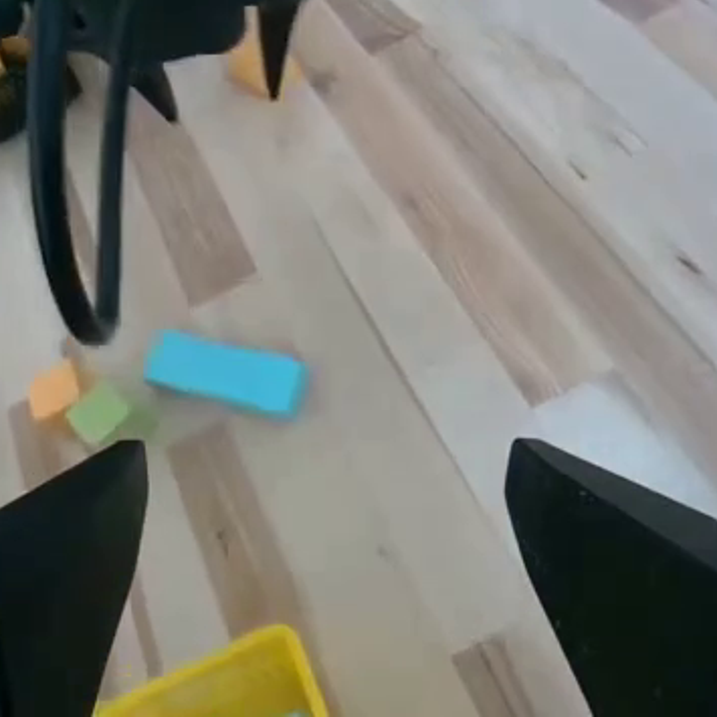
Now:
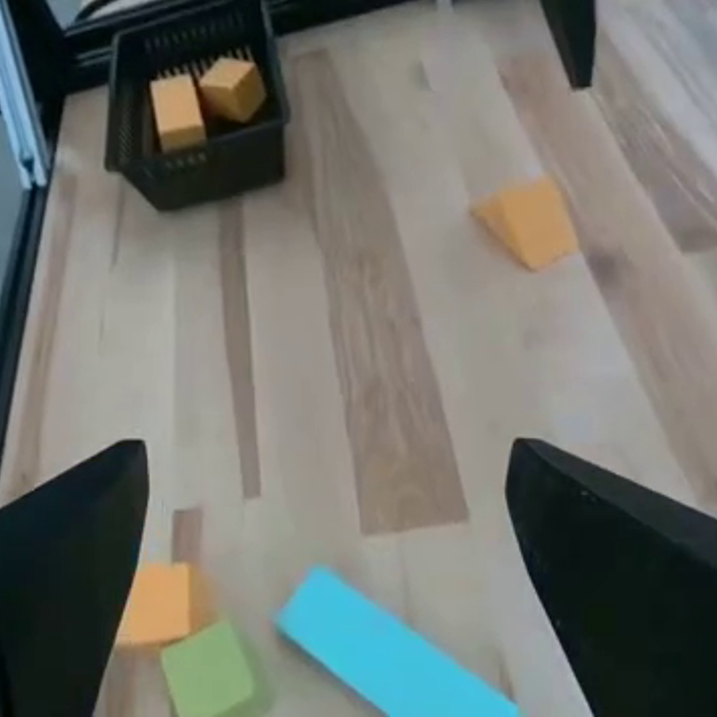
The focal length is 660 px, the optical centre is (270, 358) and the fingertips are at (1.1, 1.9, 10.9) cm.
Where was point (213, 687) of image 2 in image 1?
[104, 419]
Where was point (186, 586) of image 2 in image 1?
[72, 371]
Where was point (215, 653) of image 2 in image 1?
[100, 400]
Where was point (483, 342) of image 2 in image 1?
[250, 159]
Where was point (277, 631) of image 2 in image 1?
[148, 385]
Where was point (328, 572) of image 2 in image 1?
[172, 332]
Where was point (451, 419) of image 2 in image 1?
[235, 217]
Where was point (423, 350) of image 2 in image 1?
[208, 179]
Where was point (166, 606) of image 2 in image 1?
[61, 387]
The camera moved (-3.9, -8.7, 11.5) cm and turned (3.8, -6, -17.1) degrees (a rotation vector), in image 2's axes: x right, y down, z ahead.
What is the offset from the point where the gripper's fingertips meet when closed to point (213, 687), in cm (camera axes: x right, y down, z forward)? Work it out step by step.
In image 1: (104, 419)
Lens distortion: small
Corrected for the turn = (104, 419) rotated by (-3.8, 6, 17.1) degrees = (157, 420)
Shift in y = 420 - 687 = -267 px
Pixels from centre = 420 - 358 = 62 px
Depth = (focal length * move down - pixels from centre * move ahead) / shift = (660 * (-8.7) - 62 * 11.5) / (-267) = (-5742 - 713) / (-267) = -6455 / (-267) = 24.2 cm
Right of the camera = (x - centre x) * depth / focal length = (213 - 270) * 24.2 / 660 = -2.1 cm
Down from the camera = (y - centre y) * depth / focal length = (687 - 358) * 24.2 / 660 = 12.1 cm
From the fingertips = (right, down, depth) - fingertips = (-2.1, 12.1, 24.2) - (1.1, 1.9, 10.9) = (-3.2, 10.2, 13.3) cm
Between the fingers? no
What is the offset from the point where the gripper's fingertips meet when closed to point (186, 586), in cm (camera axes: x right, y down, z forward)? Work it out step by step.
In image 1: (72, 371)
Lens distortion: small
Corrected for the turn = (72, 371) rotated by (-3.8, 6, 17.1) degrees = (143, 366)
Shift in y = 366 - 586 = -220 px
Pixels from centre = 366 - 358 = 8 px
Depth = (focal length * move down - pixels from centre * move ahead) / shift = (660 * (-8.7) - 8 * 11.5) / (-220) = (-5742 - 92) / (-220) = -5834 / (-220) = 26.5 cm
Right of the camera = (x - centre x) * depth / focal length = (186 - 270) * 26.5 / 660 = -3.4 cm
Down from the camera = (y - centre y) * depth / focal length = (586 - 358) * 26.5 / 660 = 9.2 cm
From the fingertips = (right, down, depth) - fingertips = (-3.4, 9.2, 26.5) - (1.1, 1.9, 10.9) = (-4.5, 7.3, 15.6) cm
Between the fingers? no
